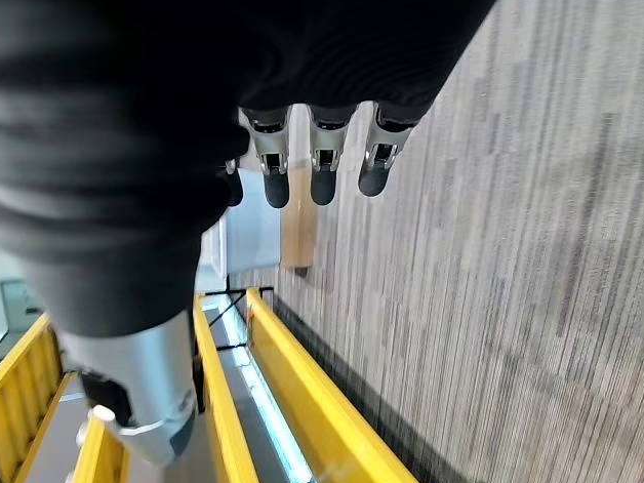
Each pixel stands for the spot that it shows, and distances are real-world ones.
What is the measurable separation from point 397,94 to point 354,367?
3.560 ft

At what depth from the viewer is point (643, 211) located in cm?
44.0

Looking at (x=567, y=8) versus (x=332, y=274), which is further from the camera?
(x=332, y=274)

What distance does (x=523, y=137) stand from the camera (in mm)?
568

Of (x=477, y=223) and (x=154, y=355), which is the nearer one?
(x=154, y=355)

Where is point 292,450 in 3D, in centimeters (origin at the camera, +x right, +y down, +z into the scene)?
(-11.0, 78.3, 117.8)

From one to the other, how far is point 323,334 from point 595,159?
0.974 metres

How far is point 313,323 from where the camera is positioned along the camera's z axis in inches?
51.60

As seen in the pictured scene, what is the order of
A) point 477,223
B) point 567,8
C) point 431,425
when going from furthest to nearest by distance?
point 431,425
point 477,223
point 567,8

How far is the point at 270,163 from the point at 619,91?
543mm

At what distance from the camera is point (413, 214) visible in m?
0.794

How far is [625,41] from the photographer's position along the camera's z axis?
44.7 cm

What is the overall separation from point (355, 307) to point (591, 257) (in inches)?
25.18

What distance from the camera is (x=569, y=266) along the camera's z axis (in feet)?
1.701

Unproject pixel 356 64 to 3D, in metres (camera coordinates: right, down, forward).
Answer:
(0.007, -0.036, 0.068)

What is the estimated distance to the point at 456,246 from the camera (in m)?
0.696

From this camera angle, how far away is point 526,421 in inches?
22.95

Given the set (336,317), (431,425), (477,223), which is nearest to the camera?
(477,223)

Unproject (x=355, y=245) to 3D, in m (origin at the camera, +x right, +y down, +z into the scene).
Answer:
(0.103, 0.013, 1.013)

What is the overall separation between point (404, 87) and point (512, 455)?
0.768m

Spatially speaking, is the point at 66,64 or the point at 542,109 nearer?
the point at 66,64

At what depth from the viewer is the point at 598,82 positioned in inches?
18.76
